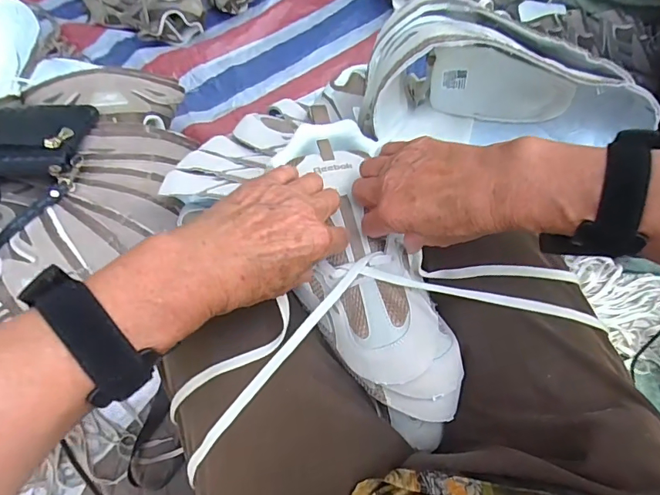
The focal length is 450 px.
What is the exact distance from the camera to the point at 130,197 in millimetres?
595

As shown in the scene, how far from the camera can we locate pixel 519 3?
89.2 centimetres

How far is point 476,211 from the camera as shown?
11.13 inches

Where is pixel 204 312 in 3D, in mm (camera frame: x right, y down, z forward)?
(-69, 37, 260)

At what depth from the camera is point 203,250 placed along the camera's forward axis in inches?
10.38

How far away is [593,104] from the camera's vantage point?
40.8 cm

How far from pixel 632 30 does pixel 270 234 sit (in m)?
0.92

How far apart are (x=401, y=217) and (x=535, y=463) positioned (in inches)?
8.04

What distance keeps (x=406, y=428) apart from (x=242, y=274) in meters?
0.24

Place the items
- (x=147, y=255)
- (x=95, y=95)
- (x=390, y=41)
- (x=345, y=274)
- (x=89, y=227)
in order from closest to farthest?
(x=147, y=255), (x=345, y=274), (x=390, y=41), (x=89, y=227), (x=95, y=95)

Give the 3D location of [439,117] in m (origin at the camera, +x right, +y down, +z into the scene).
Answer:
(0.118, -0.138, 0.472)

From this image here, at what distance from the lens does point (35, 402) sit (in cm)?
20.4

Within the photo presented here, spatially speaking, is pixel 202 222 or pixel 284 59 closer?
pixel 202 222

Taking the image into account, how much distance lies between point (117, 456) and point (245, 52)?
0.91 m

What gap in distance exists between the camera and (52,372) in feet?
0.69

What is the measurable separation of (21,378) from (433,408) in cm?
29.1

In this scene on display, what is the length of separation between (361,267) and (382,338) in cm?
6.1

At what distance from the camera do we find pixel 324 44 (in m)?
1.10

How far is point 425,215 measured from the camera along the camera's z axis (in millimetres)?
301

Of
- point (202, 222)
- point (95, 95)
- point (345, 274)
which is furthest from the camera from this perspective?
point (95, 95)

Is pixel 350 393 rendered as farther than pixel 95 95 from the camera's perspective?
No

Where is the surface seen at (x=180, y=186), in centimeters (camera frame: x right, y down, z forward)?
(-17.2, -7.0, 54.5)
